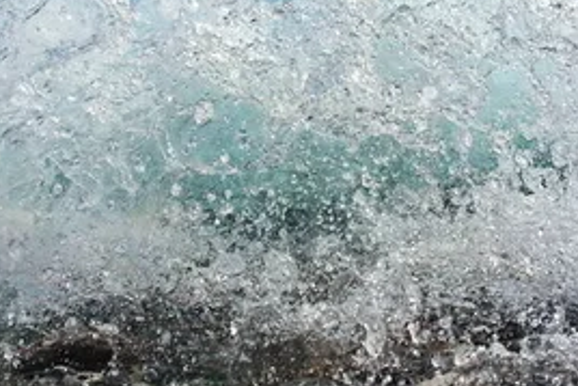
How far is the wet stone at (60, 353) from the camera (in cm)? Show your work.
Endpoints: (21, 358), (115, 355)
Real size ≈ 6.8 cm
Size in pixels = √((115 − 21)² + (358 − 355)²) = 94 px
Focal length ≈ 930 px
Depth = focal length × real size / size in pixels = 930 × 6.8 / 94 = 67.3 cm
